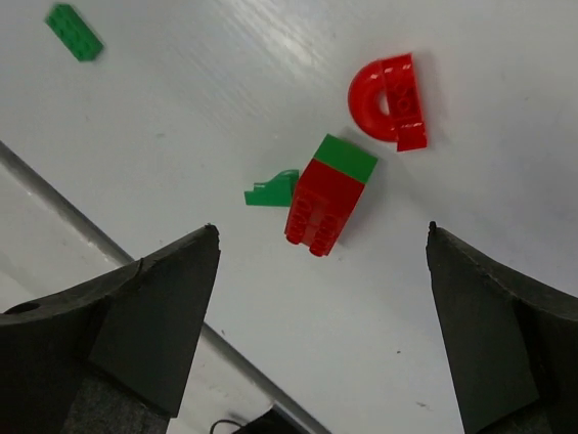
Along the gripper's forward direction, how far do the fingertips have left to the flat green plate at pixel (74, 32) (cm)?
14.6 cm
How big is the gap between the gripper tips and the red arch (cm)?
9.9 cm
hmm, the flat green plate... left of my hand or right?
left
How far are the gripper fingertips from the red brick (cm)?
5.5 cm
Is the small green wedge less than 6.9 cm from where the fingers end?
no
